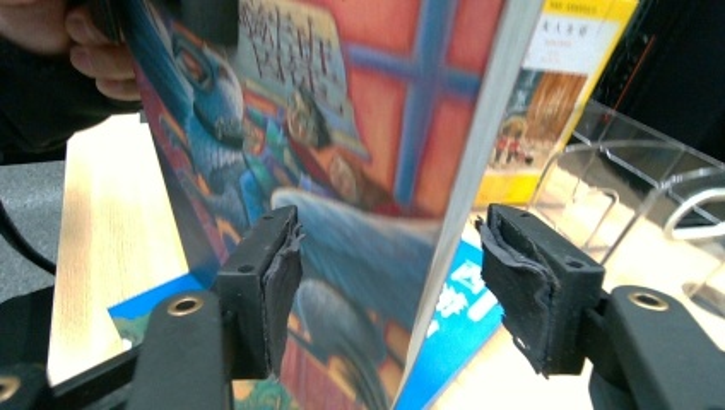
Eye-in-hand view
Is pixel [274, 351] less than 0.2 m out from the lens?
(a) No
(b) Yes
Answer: (b) Yes
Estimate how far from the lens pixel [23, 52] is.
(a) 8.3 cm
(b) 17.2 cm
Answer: (b) 17.2 cm
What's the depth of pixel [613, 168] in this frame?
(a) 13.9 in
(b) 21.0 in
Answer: (a) 13.9 in
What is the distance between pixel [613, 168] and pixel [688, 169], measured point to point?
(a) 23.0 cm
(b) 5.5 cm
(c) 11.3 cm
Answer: (b) 5.5 cm
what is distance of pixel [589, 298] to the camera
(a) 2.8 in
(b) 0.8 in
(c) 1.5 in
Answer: (a) 2.8 in
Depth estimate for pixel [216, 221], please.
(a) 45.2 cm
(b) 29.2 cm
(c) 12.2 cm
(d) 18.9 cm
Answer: (d) 18.9 cm
